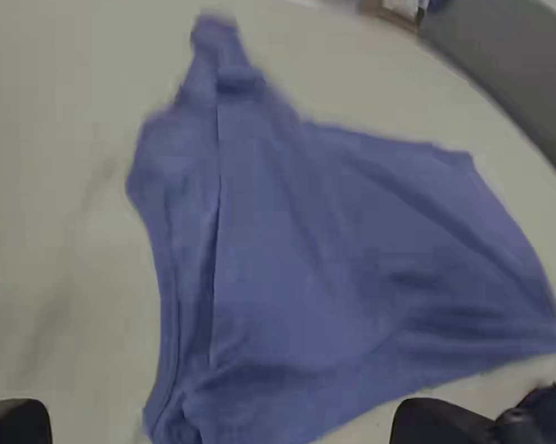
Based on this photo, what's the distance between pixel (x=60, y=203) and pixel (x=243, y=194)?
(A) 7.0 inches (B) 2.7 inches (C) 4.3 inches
(A) 7.0 inches
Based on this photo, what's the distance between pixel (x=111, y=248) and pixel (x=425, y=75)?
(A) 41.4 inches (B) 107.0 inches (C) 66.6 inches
(A) 41.4 inches
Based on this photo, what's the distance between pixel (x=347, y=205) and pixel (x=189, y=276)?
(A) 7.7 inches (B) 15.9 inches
(A) 7.7 inches
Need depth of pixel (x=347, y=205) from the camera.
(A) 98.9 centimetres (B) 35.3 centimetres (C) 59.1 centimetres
(B) 35.3 centimetres
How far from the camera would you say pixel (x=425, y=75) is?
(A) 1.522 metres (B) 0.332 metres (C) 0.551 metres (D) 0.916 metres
(D) 0.916 metres
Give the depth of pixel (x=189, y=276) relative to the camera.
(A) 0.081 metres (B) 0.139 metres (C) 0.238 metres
(C) 0.238 metres
